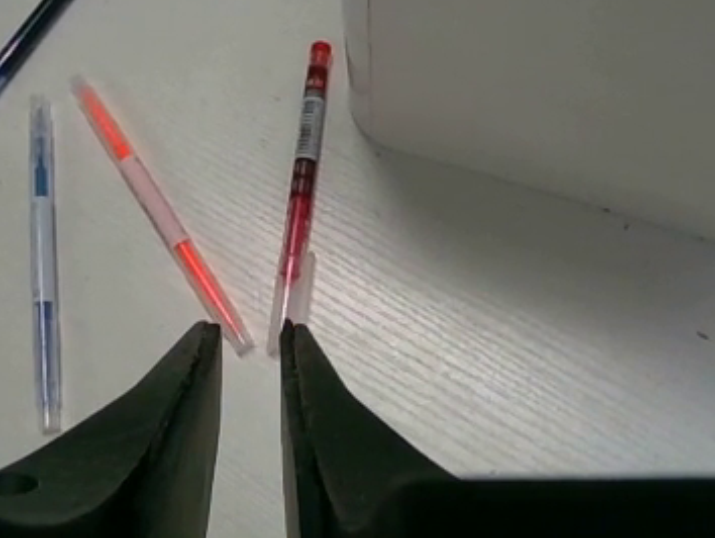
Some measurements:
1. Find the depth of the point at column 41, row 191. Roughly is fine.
13 in.
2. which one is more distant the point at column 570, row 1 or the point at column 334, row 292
The point at column 334, row 292.
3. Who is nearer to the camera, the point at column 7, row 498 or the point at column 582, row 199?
The point at column 7, row 498.
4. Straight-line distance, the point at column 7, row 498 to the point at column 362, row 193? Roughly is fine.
11 in.
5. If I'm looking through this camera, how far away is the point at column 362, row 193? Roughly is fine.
13 in.
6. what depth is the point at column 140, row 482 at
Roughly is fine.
3 in.
